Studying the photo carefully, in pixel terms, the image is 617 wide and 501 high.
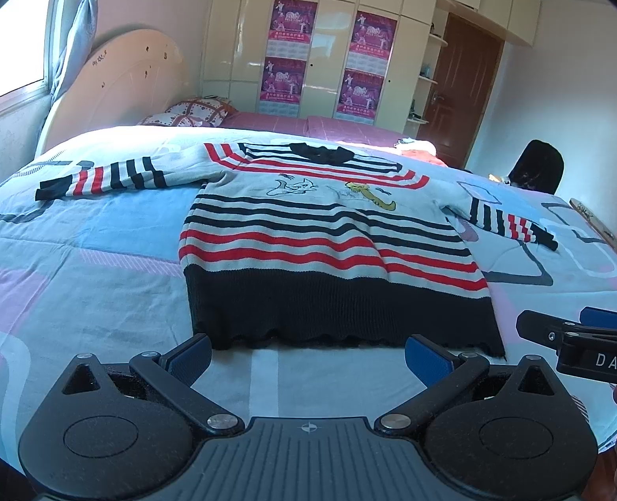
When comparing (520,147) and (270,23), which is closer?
(270,23)

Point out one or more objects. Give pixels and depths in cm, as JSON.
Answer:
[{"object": "small striped sweater", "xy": [321, 237], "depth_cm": 38.0}, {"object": "bed", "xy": [92, 237], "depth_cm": 30.9}]

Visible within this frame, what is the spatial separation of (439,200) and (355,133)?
155.7cm

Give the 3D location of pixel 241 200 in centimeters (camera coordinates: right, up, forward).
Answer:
(-9.9, 7.4, 42.7)

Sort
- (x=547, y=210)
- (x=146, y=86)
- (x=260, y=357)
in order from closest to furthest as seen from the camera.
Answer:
(x=260, y=357) < (x=547, y=210) < (x=146, y=86)

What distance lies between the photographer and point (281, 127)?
192.0 cm

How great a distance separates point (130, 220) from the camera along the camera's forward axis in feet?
1.16

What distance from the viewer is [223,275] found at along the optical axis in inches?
11.67

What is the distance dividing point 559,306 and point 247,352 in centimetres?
49.5

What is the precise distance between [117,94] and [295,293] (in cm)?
148.4

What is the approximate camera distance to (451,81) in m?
2.79

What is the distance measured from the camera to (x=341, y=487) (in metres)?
0.04

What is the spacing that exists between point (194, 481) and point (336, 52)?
9.685 feet

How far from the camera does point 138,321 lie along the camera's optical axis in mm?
233

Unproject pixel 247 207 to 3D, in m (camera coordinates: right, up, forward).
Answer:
(-0.087, 0.062, 0.414)

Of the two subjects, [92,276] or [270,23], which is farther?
[270,23]

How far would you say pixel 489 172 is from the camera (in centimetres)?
308.6

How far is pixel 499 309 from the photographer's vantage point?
0.33m
